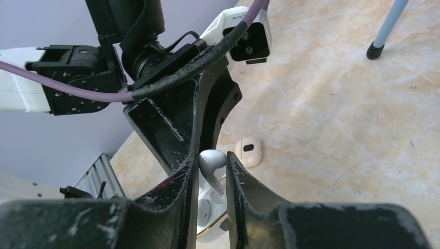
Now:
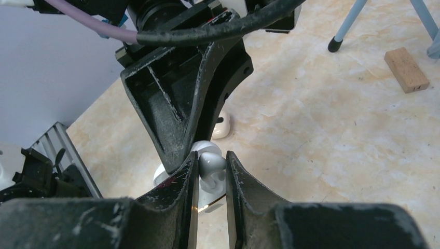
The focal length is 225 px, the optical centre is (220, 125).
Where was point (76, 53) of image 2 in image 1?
hidden
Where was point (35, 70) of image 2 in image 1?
hidden
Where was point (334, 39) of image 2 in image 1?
[373, 45]
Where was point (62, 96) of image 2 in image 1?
[104, 129]
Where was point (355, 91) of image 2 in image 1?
[407, 104]
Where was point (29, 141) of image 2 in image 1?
[80, 173]
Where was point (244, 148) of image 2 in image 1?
[279, 177]
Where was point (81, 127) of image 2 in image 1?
[122, 158]
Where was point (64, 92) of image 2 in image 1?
[106, 125]
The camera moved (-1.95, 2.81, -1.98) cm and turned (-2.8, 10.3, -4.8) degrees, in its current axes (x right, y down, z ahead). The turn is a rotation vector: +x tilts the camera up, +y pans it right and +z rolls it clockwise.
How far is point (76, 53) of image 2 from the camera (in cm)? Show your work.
In image 1: hidden, so can't triangulate
Depth by eye ≈ 60.0 cm
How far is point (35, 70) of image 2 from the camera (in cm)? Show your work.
In image 1: hidden, so can't triangulate
Depth by eye ≈ 55.9 cm
